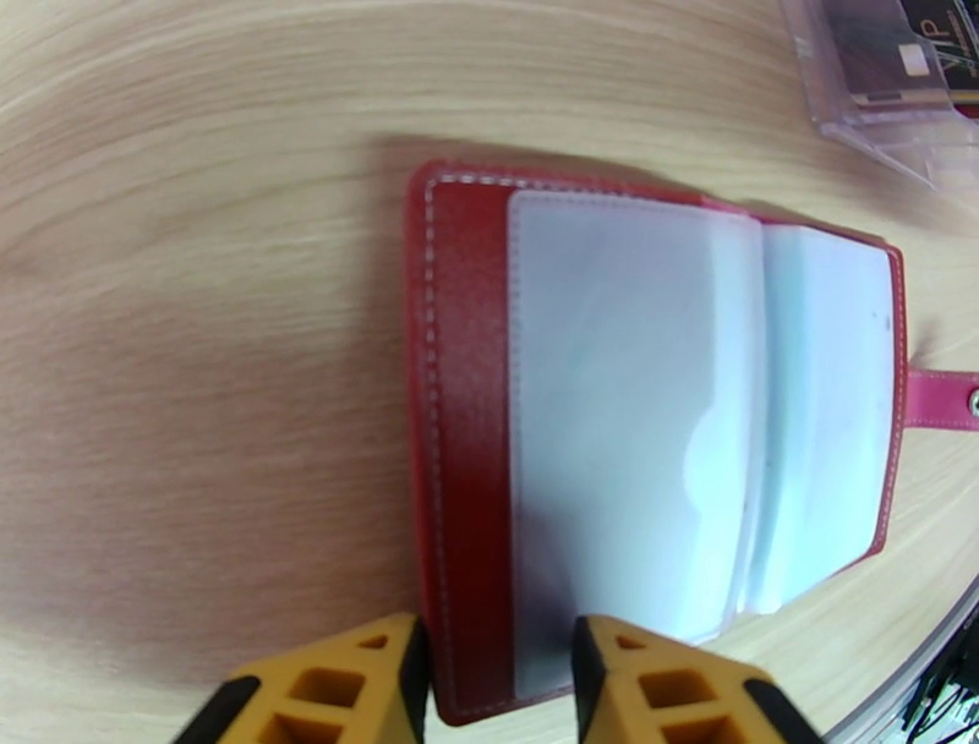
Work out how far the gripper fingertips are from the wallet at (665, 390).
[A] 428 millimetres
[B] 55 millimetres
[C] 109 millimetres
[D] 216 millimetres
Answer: B
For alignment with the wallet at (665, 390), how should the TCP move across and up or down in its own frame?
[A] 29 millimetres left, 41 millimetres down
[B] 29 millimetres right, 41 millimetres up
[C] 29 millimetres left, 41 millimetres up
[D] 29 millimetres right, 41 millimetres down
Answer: B
